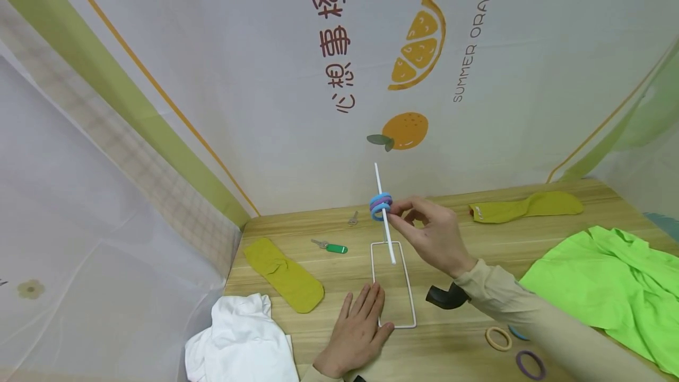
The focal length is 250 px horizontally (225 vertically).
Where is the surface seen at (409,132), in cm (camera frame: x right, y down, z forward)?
(14.3, -13.7, 51.5)

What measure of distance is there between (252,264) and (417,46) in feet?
2.041

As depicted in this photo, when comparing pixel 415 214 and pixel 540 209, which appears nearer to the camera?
pixel 415 214

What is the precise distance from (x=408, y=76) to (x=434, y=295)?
1.268 ft

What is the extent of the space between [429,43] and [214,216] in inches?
24.41

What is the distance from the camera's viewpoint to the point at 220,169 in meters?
0.526

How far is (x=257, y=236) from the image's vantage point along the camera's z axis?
2.317 ft

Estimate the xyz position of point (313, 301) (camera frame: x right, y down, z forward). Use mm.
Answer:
(-60, 268, 544)

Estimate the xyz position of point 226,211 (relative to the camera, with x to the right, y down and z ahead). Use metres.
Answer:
(-0.288, 0.056, 0.625)

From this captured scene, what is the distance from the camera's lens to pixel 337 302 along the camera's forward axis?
0.534 meters

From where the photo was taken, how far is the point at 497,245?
0.586m

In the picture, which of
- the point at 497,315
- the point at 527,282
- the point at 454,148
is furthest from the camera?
the point at 454,148

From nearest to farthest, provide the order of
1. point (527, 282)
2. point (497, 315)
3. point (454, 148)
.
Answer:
point (497, 315) → point (527, 282) → point (454, 148)

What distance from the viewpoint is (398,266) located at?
578mm

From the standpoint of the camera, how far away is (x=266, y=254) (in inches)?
25.50

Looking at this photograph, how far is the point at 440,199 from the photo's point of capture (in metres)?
0.706

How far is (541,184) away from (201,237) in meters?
0.877

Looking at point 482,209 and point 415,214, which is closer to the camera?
point 415,214

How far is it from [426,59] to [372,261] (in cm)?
47.2

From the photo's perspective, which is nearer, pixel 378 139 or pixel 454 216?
pixel 454 216

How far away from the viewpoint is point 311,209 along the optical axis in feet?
2.472

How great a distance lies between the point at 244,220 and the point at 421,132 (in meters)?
0.559

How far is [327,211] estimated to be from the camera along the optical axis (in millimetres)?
751
